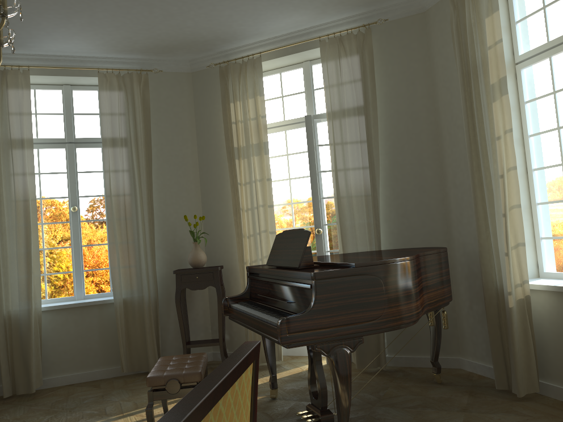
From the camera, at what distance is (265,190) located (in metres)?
5.57

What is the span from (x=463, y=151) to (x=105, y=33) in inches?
146

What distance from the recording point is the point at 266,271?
3938mm

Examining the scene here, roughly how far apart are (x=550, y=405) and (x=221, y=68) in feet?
15.0

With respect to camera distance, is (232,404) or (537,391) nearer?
(232,404)

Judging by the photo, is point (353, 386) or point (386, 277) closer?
point (386, 277)

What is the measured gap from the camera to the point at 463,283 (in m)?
4.70

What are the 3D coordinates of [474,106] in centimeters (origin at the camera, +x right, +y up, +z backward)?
(160, 87, -416)

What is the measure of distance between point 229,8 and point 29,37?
2.06 m

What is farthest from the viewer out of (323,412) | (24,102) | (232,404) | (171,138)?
(171,138)

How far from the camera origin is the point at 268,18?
16.7 ft

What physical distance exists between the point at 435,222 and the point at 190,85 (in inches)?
131

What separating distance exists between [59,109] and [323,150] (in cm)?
315

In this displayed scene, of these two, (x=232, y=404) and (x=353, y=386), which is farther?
(x=353, y=386)

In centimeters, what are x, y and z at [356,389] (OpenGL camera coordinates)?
(66, -157, -443)

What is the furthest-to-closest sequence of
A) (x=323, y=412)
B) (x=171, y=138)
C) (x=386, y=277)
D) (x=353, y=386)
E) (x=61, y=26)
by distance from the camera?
(x=171, y=138) → (x=61, y=26) → (x=353, y=386) → (x=323, y=412) → (x=386, y=277)

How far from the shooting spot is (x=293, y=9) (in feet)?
16.2

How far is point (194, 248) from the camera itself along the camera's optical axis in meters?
5.67

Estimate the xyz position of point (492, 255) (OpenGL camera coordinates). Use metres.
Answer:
(1.73, -0.36, -4.13)

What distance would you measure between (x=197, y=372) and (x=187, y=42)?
3.68 metres

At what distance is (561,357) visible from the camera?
3746 millimetres

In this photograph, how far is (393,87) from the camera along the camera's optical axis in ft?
16.8

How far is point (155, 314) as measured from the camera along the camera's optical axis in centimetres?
566
